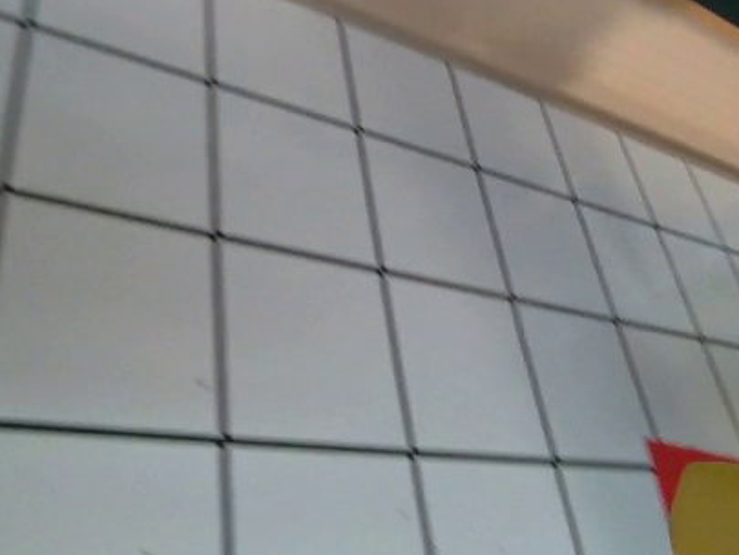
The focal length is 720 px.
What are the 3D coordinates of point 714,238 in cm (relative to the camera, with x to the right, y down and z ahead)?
(30.7, -3.6, 67.1)

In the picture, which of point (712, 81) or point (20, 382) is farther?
point (712, 81)

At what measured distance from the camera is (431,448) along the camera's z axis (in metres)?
0.36

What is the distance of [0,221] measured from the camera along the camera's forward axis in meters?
0.28

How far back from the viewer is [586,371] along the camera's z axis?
0.47 meters

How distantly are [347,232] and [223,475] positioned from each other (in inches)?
6.15

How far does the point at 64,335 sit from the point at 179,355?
0.05 metres

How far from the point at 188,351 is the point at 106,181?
88 mm

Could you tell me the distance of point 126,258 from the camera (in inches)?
12.20

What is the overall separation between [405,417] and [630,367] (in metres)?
0.20

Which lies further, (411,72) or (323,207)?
(411,72)

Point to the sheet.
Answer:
(672,464)

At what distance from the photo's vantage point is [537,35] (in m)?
0.59

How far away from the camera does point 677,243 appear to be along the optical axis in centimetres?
62.4

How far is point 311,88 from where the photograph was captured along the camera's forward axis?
43.8 cm

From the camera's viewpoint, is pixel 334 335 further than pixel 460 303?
No

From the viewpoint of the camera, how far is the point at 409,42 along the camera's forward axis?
53.4 cm

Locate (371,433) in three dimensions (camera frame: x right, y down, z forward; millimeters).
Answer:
(0, 73, 346)
